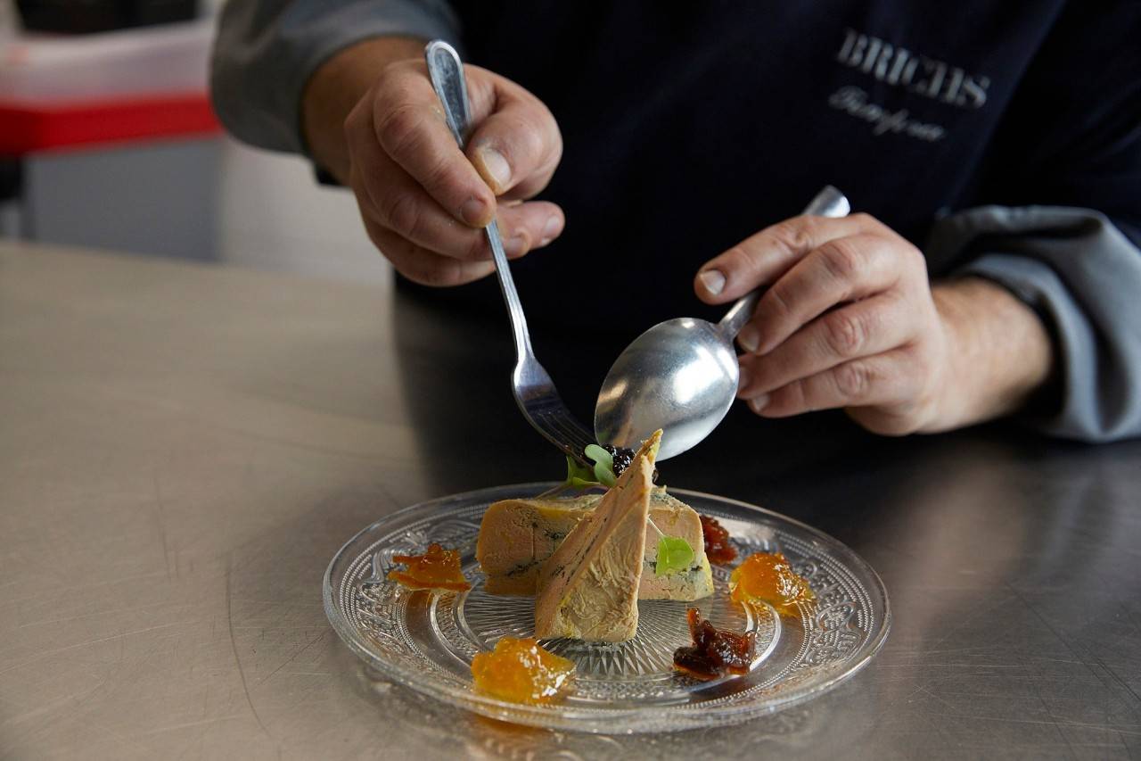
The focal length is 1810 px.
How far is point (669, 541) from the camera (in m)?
0.653
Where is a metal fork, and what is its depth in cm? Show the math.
Location: (528, 366)
Edge pixels: (435, 40), (578, 462)
Size in the image = sqrt((578 - 435)^2 + (462 - 40)^2) = 446 px
Actual size ≈ 18.5 cm
Distance = focal length * actual size / size in the image = 1810 * 18.5 / 446 = 75.1 cm
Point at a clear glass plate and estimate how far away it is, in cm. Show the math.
Location: (626, 666)
Edge pixels: (329, 611), (885, 634)
Size in the image = sqrt((885 - 329)^2 + (634 - 611)^2) = 556 px
Actual size ≈ 19.5 cm
Distance = focal length * actual size / size in the image = 1810 * 19.5 / 556 = 63.5 cm
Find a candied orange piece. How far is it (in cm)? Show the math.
Location: (521, 672)
Edge pixels: (471, 666), (573, 678)
Size in the image = sqrt((573 - 471)^2 + (678 - 666)^2) = 103 px
Actual size ≈ 3.3 cm
Distance = focal length * actual size / size in the image = 1810 * 3.3 / 103 = 58.0 cm
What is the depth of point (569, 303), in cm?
100.7
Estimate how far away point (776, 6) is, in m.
0.920
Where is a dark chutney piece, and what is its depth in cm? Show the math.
Location: (713, 650)
Edge pixels: (675, 650), (753, 655)
Size in the image = sqrt((753 - 675)^2 + (655 - 650)^2) = 78 px
Actual size ≈ 2.7 cm
Distance = focal length * actual size / size in the image = 1810 * 2.7 / 78 = 62.7 cm
